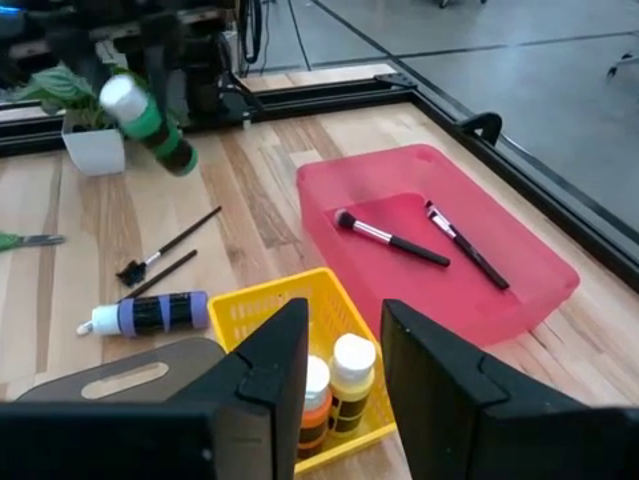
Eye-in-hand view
the bottle located at (153, 127)-to-point at (313, 92) depth gap: 43 cm
the point at (439, 343) distance from viewpoint: 8 cm
the point at (276, 292) vs the point at (459, 52) farther: the point at (459, 52)
estimated depth of the point at (475, 128): 69 cm
the point at (550, 43) or the point at (354, 95) farther away: the point at (550, 43)
